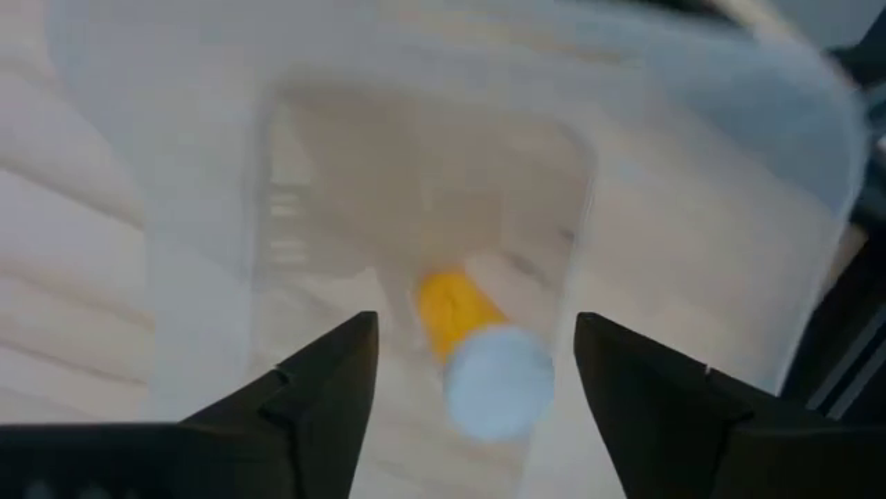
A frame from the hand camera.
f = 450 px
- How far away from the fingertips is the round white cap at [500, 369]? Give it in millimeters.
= 10
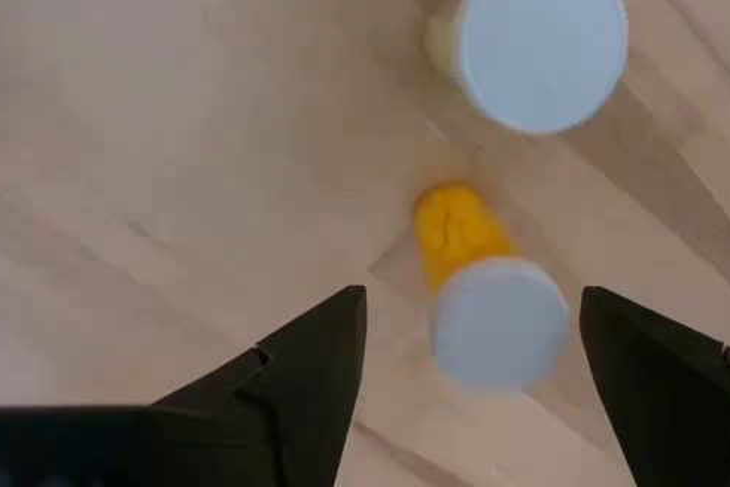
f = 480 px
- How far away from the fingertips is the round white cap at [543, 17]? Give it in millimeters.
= 63
